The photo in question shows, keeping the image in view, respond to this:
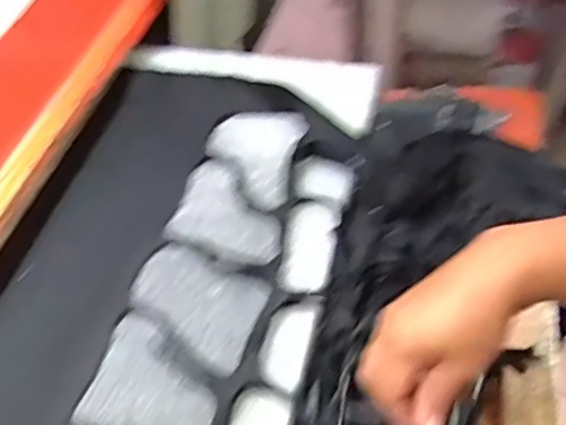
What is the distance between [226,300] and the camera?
59.1 centimetres

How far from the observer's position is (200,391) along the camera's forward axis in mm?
539

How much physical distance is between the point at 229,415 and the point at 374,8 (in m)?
1.787

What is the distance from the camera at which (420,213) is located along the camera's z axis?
701 millimetres

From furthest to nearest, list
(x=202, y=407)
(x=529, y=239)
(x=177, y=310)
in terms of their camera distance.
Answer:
(x=177, y=310) → (x=202, y=407) → (x=529, y=239)

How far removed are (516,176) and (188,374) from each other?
371mm

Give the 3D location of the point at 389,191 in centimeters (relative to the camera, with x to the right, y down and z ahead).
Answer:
(10.3, -2.0, 64.0)

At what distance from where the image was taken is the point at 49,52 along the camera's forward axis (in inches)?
29.05

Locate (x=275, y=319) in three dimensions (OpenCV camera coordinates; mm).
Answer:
(-7, 91, 563)

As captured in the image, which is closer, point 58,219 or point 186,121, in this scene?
point 58,219

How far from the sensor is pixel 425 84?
2374 mm

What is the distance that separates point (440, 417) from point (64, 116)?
0.486m

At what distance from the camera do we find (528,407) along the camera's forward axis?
0.504 m

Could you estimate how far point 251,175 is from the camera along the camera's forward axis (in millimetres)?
689

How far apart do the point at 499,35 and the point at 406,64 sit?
0.359 m

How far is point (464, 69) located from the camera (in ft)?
7.496

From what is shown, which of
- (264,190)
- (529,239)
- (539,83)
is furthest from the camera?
(539,83)

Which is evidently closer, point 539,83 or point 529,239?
point 529,239

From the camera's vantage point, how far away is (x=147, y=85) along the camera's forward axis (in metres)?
0.755

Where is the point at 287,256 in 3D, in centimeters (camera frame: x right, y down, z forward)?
(0.4, 4.1, 62.4)

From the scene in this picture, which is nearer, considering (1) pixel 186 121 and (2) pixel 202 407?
(2) pixel 202 407

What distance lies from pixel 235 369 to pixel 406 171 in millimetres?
244

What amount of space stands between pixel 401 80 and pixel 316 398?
6.479 ft
